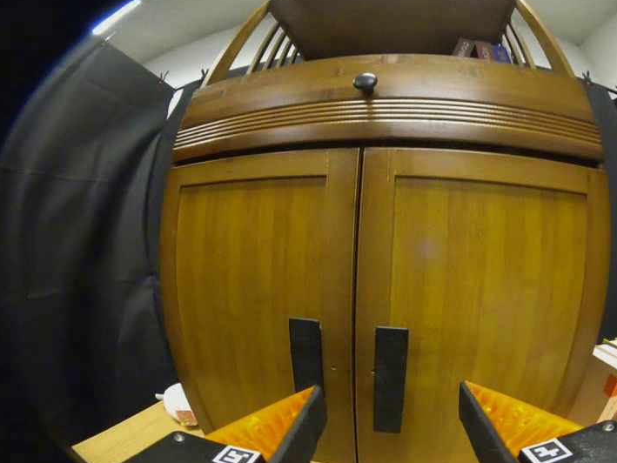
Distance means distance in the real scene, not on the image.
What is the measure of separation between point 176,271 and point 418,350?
1.116ft

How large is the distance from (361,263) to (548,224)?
20.3 cm

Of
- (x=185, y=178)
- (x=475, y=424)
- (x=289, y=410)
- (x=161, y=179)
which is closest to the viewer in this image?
(x=475, y=424)

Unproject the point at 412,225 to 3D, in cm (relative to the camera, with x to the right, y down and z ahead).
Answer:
(10.1, -0.7, 25.9)

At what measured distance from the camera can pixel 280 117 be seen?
30.7cm

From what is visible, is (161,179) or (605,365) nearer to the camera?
(605,365)

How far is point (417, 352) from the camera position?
248 millimetres

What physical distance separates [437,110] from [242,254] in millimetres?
283

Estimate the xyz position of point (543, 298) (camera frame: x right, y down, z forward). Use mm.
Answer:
(232, 74, 199)

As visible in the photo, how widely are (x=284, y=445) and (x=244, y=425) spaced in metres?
0.026

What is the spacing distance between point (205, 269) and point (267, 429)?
28.6cm

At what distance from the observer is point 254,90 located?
1.080 feet

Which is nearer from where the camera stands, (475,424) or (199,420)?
(475,424)

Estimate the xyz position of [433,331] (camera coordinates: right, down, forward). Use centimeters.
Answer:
(12.2, 11.4, 24.3)

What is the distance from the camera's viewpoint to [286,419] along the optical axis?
10.5 centimetres

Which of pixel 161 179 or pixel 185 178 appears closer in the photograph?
pixel 185 178

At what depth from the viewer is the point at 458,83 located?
0.770 ft

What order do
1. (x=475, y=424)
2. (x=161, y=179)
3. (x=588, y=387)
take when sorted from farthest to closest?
1. (x=161, y=179)
2. (x=588, y=387)
3. (x=475, y=424)

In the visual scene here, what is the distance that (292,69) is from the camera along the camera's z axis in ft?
1.024

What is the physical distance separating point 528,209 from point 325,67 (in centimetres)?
30.1

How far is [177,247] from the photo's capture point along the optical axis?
374 mm

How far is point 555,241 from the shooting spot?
0.199 meters

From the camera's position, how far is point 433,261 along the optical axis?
249 millimetres
